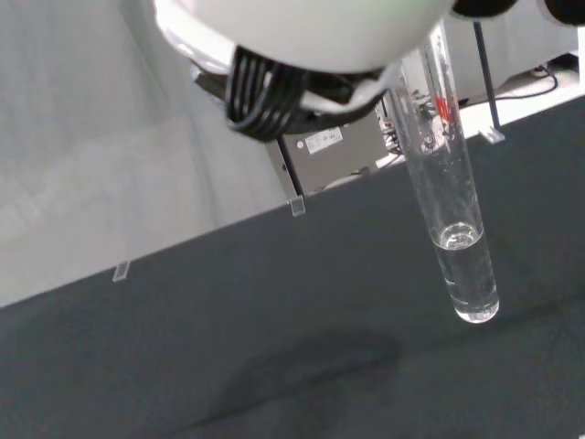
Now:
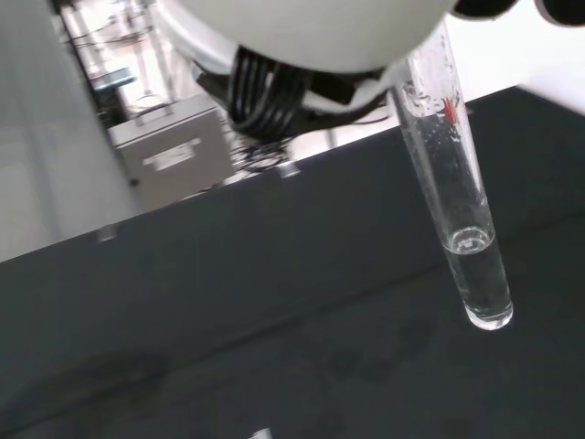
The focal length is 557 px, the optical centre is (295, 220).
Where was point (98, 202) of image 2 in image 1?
[255, 186]
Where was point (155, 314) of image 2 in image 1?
[365, 292]
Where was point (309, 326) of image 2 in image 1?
[564, 311]
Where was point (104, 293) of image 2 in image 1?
[304, 269]
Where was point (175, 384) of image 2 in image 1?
[405, 371]
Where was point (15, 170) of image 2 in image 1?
[182, 156]
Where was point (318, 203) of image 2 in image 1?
[540, 170]
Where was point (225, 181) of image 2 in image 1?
[377, 163]
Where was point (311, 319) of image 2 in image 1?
[565, 303]
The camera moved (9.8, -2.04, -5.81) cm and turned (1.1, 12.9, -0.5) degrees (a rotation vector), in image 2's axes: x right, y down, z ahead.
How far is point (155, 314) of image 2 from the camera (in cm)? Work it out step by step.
Same point in image 1: (365, 292)
Lens distortion: small
With the camera's turn undone = (365, 292) rotated by (-1.1, -12.9, 0.5) degrees = (238, 303)
Disparity in x = 238 − 155 = 83 px
Pixels from centre = 238 − 295 = -57 px
Depth = (focal length × move right − pixels from centre × move ahead) ÷ disparity = (557 × 9.8 − (-57) × (-5.81)) ÷ 83 = (5458.6 − 331.17) ÷ 83 = 5127.43 ÷ 83 = 61.8 cm
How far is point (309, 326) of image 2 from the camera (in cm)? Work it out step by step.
Same point in image 1: (564, 311)
Lens distortion: small
With the camera's turn undone = (564, 311) rotated by (-1.1, -12.9, 0.5) degrees = (422, 316)
Disparity in x = 422 − 309 = 113 px
Pixels from centre = 422 − 295 = 127 px
Depth = (focal length × move right − pixels from centre × move ahead) ÷ disparity = (557 × 9.8 − 127 × (-5.81)) ÷ 113 = (5458.6 − (-737.87)) ÷ 113 = 6196.47 ÷ 113 = 54.8 cm
